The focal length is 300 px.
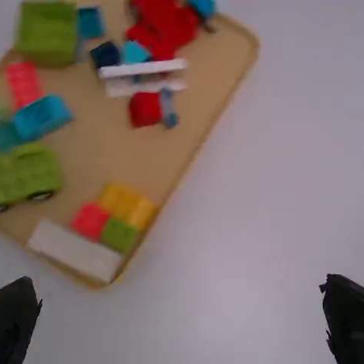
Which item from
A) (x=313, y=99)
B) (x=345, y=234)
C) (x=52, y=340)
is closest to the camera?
(x=52, y=340)

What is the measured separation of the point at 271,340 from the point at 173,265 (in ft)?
0.448

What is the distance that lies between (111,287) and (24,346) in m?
0.246

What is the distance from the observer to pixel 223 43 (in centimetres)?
40.3

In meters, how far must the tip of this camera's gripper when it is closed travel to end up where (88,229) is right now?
0.238

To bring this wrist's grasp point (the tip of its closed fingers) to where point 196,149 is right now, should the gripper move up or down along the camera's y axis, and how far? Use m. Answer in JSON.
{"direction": "up", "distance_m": 0.075}

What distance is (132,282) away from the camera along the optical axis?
1.070ft

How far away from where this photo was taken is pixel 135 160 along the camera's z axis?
356 mm

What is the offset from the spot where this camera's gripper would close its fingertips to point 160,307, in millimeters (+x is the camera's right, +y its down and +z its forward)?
(-24, 102, 228)

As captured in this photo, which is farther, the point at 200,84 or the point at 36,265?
the point at 200,84

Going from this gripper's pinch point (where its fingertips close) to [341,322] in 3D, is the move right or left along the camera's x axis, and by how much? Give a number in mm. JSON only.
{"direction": "right", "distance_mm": 46}

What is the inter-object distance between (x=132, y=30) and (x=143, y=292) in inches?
12.25

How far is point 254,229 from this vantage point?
35.2 cm

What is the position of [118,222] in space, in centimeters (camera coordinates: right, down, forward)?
(-6.8, 4.3, 31.5)

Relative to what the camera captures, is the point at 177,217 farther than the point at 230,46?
No

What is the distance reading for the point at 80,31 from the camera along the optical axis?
1.199ft

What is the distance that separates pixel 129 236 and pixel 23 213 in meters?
0.126

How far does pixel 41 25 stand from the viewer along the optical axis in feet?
1.118

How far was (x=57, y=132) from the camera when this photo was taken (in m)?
0.355

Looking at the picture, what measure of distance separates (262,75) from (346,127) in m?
0.131

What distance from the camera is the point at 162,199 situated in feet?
1.139

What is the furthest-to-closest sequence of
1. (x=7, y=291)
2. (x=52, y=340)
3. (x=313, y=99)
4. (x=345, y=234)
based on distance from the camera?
(x=313, y=99) > (x=345, y=234) > (x=52, y=340) > (x=7, y=291)

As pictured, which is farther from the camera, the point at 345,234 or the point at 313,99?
the point at 313,99

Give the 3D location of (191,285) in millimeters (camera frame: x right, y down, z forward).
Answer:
(10, 116, 331)

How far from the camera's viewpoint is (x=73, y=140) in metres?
0.354

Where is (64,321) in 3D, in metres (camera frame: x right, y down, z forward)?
(-0.126, 0.148, 0.311)

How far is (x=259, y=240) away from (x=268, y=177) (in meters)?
0.079
